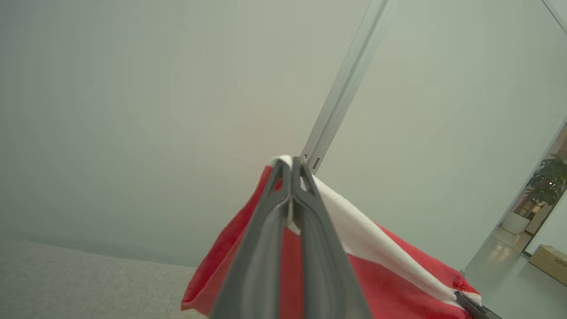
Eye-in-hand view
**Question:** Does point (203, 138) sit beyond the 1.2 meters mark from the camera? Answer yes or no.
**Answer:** no

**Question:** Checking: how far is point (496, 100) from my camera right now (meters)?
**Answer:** It's roughly 0.719 meters from the lens.

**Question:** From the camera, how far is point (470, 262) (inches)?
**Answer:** It's roughly 37.3 inches from the lens.

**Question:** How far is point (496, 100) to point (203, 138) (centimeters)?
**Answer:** Roughly 96.1 centimeters.

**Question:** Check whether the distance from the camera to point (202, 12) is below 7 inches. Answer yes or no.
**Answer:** no

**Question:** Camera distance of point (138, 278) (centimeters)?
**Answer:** About 23.7 centimeters.

